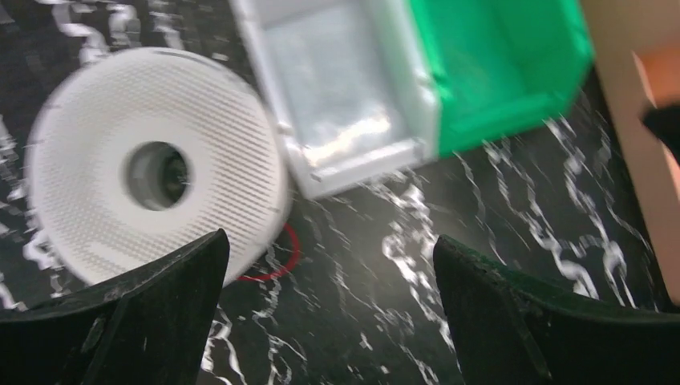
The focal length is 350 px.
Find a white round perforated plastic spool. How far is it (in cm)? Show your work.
Location: (156, 95)
Endpoints: (26, 165), (284, 166)
Span in pixels = √((284 − 26)² + (166 − 165)²) = 258 px
Real span ≈ 20.1 cm
Depth = focal length × real span / span in pixels = 350 × 20.1 / 258 = 27.3 cm
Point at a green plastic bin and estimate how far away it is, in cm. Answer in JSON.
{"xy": [508, 50], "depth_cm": 32.6}
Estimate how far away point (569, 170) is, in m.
0.34
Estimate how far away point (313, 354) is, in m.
0.34
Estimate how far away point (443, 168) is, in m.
0.34
